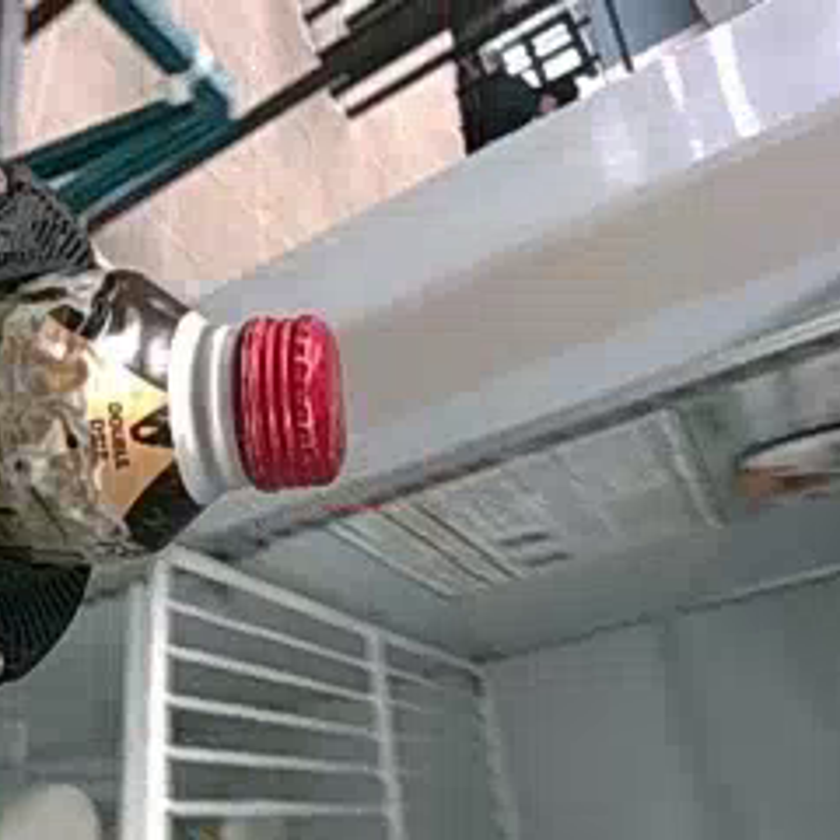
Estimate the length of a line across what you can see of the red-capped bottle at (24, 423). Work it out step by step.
Actual size ≈ 4.9 cm
Edges: (24, 288), (24, 554)
Size in pixels = 554 - 288 = 266 px
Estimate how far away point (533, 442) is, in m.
0.267
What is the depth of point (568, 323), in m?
0.218
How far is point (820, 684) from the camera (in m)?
0.444
